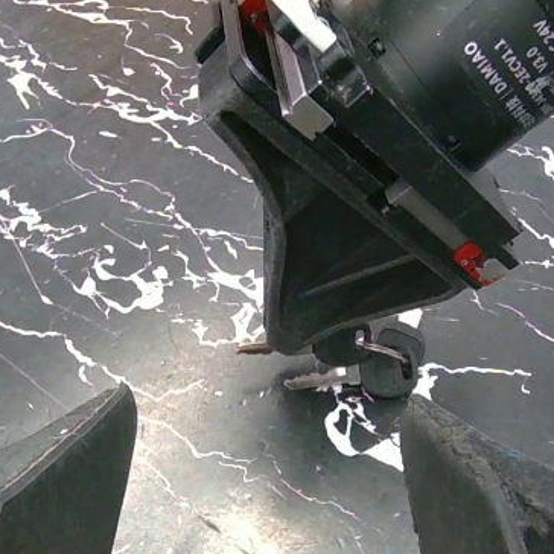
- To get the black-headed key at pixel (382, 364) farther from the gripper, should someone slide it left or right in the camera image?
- right
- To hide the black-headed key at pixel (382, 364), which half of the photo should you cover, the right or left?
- right
